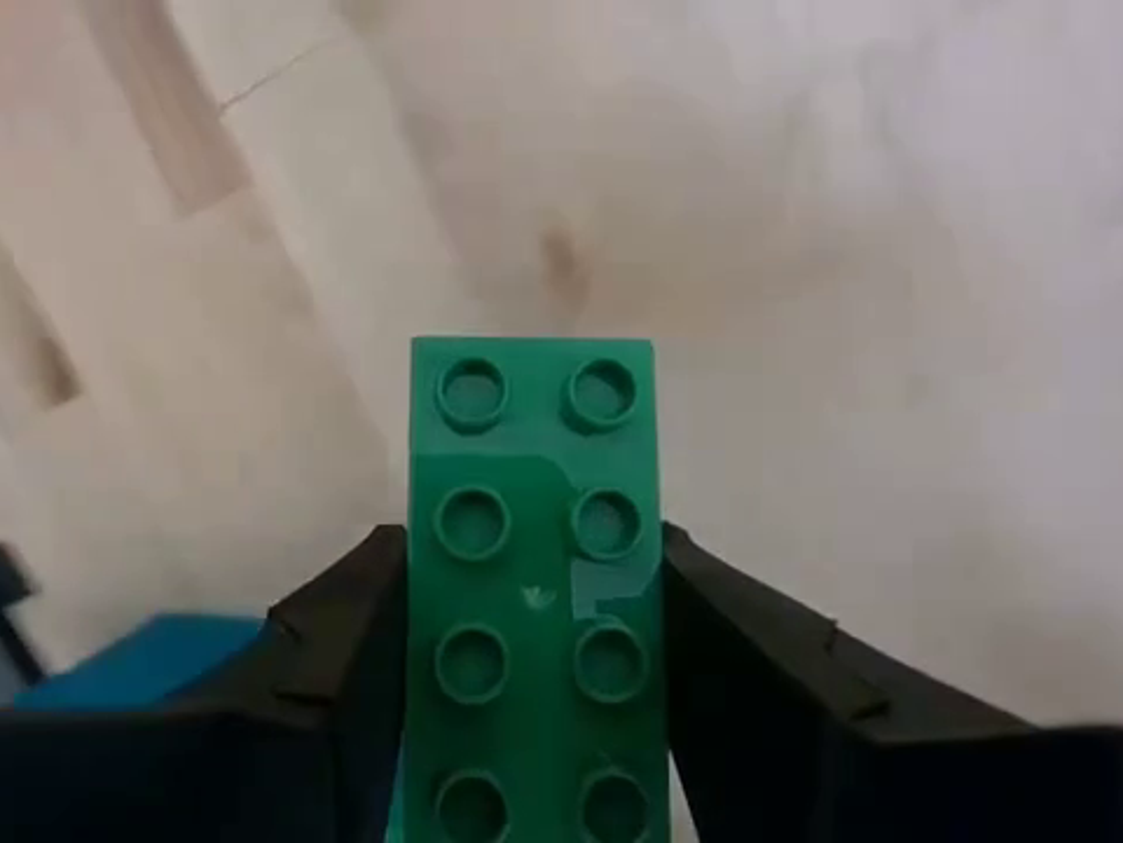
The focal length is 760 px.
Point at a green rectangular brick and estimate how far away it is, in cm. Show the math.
Position in the image: (534, 762)
Endpoints: (410, 590), (658, 590)
Size in pixels = 658 - 410 = 248 px
Real size ≈ 2.9 cm
Depth = focal length * real size / size in pixels = 760 * 2.9 / 248 = 8.9 cm
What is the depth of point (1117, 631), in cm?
19.4
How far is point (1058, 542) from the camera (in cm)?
19.1
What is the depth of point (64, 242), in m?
0.238
